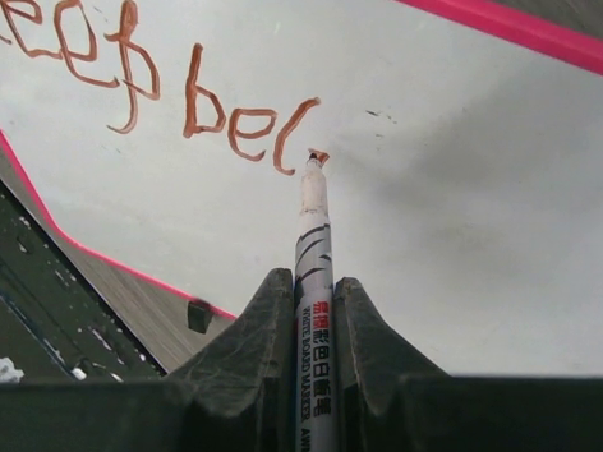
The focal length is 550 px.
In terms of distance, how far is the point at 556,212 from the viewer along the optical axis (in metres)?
0.174

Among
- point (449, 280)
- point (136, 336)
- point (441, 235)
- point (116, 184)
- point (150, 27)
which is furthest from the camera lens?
point (136, 336)

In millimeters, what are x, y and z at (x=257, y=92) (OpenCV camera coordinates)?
(-15, -46, 191)

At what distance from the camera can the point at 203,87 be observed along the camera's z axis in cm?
20.0

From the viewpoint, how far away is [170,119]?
22.4 cm

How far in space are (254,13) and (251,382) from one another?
4.73 inches

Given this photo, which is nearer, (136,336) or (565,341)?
(565,341)

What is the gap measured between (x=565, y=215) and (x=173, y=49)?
5.59 inches

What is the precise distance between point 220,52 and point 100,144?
0.108m

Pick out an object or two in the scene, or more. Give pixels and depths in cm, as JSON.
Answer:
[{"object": "white marker", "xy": [313, 238], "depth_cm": 14.5}]

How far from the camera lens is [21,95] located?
258 mm

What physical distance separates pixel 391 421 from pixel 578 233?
16.1cm

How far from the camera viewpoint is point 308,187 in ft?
0.554

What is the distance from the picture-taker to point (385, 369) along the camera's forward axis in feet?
0.271

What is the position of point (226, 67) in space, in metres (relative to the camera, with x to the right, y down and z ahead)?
(-0.025, -0.053, 0.186)

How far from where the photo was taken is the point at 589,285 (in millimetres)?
196

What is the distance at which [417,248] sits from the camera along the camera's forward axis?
0.730ft

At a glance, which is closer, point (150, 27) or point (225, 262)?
point (150, 27)
